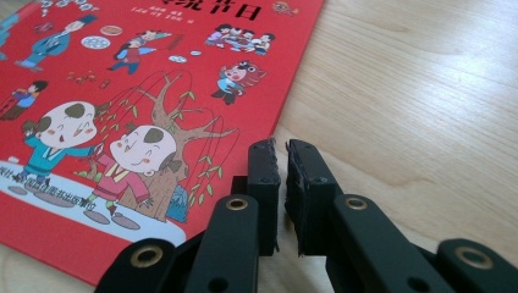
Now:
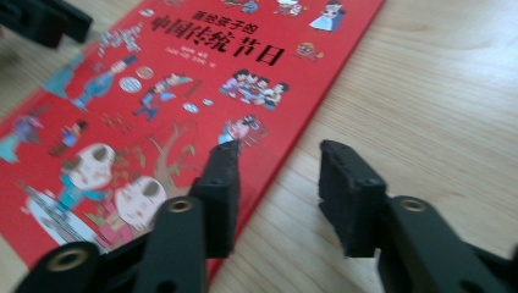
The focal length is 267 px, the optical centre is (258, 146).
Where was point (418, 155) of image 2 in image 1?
[393, 141]
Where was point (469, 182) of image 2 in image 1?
[437, 169]
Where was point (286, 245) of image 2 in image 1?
hidden
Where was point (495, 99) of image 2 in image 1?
[463, 99]
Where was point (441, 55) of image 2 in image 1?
[419, 55]
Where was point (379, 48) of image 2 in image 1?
[363, 41]
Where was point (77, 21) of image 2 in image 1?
out of view
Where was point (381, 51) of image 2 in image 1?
[365, 45]
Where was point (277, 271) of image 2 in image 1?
hidden
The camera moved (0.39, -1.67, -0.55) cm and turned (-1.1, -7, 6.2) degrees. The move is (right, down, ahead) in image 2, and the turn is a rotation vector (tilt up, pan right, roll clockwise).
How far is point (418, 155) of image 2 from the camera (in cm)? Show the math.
Match in image 1: (393, 141)
Lens distortion: small
Without the rotation = (393, 141) rotated by (1.1, 7, -6.2) degrees = (435, 118)
Disparity in y = 118 - 155 = -37 px
Pixels from centre = 118 - 146 = -28 px
Depth = (focal length · move down - pixels from centre · move ahead) / disparity = (267 · (-1.67) - (-28) · (-0.55)) / (-37) = (-445.89 - 15.4) / (-37) = -461.29 / (-37) = 12.5 cm
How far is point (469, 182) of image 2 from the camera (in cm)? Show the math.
Match in image 1: (437, 169)
Lens distortion: small
Without the rotation = (437, 169) rotated by (1.1, 7, -6.2) degrees = (490, 143)
Disparity in y = 143 - 182 = -39 px
Pixels from centre = 143 - 146 = -3 px
Depth = (focal length · move down - pixels from centre · move ahead) / disparity = (267 · (-1.67) - (-3) · (-0.55)) / (-39) = (-445.89 - 1.65) / (-39) = -447.54 / (-39) = 11.5 cm
